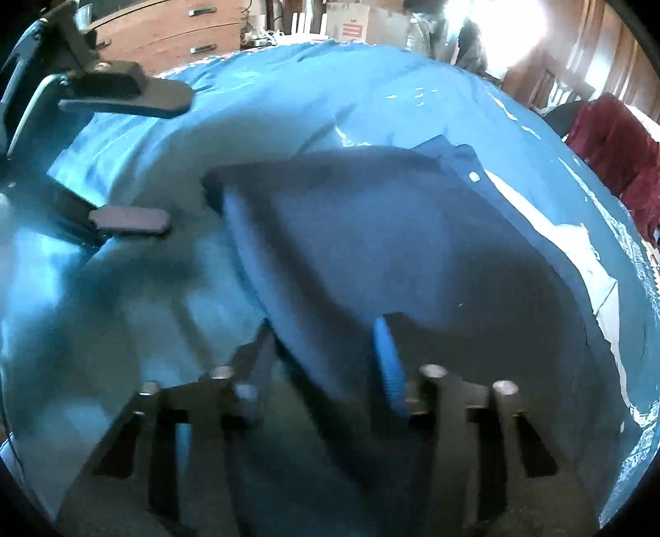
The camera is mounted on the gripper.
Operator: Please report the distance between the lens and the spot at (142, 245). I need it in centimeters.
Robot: 12.3
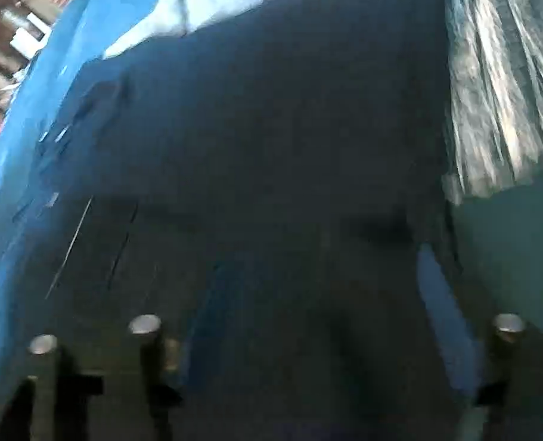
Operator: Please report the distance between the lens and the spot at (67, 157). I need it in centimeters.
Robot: 36.0
